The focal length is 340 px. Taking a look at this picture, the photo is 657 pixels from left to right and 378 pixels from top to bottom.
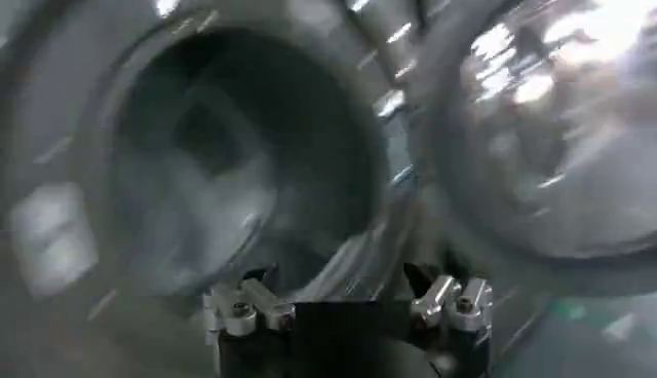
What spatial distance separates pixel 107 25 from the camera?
0.30 meters

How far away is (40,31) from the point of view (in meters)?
0.28

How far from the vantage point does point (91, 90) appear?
0.996 ft

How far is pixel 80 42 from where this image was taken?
11.60 inches

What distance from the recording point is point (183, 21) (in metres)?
0.34

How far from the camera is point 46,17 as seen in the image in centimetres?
28.2

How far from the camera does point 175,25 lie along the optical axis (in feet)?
1.09

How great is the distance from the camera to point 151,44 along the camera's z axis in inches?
12.68

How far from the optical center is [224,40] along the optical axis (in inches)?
15.34
